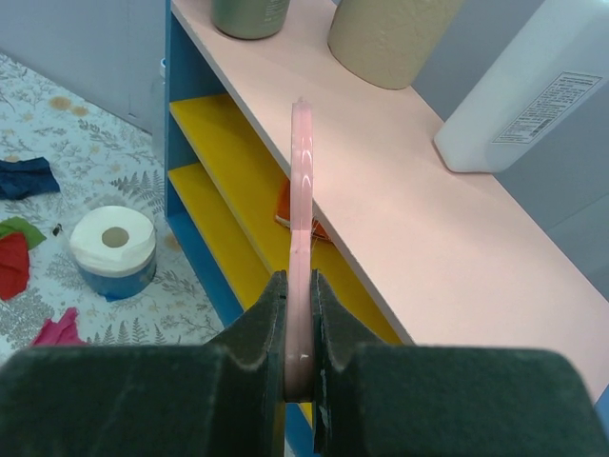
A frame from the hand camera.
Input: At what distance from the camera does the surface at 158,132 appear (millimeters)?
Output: Roughly 716 mm.
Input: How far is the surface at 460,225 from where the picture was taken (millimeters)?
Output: Roughly 316 mm.
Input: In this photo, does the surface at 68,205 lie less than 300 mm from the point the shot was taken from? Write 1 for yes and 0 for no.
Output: 0
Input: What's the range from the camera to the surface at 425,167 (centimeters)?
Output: Roughly 34.2 cm.
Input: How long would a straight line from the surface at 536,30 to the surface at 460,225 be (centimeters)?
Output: Roughly 14.9 cm.
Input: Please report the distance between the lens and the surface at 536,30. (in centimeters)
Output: Roughly 25.8 cm.
